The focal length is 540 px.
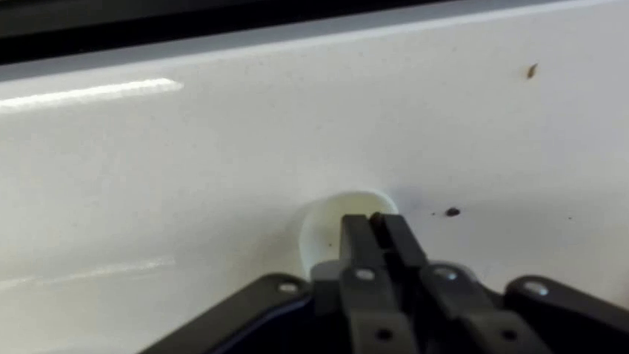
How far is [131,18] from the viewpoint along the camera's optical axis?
0.217 metres

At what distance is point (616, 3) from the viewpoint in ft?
0.620

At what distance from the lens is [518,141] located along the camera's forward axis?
0.201 metres

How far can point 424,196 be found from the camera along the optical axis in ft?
0.668

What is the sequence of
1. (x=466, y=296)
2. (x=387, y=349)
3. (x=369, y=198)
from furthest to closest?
1. (x=369, y=198)
2. (x=466, y=296)
3. (x=387, y=349)

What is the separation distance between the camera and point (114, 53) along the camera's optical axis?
19.0cm

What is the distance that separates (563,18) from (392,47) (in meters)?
0.057

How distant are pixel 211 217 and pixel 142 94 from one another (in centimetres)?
4.9

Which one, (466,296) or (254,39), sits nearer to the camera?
(466,296)

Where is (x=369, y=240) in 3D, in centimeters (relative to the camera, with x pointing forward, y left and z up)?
(14.9, -1.5, -1.7)

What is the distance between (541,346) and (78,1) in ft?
0.652

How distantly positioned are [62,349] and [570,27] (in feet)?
0.714

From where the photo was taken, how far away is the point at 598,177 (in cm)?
21.2

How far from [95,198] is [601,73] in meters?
0.180

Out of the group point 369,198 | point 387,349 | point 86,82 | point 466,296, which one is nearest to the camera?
point 387,349

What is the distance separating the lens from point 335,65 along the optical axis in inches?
7.14

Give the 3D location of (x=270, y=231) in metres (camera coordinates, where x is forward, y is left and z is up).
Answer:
(0.199, 0.017, -0.020)

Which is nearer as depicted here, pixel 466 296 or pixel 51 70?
pixel 466 296

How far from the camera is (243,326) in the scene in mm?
103

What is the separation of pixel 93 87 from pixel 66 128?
17 millimetres

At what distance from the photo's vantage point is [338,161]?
19.3 centimetres

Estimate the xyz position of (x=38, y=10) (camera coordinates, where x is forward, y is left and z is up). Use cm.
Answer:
(20.7, 10.8, 6.5)

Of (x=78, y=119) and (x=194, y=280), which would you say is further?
(x=194, y=280)
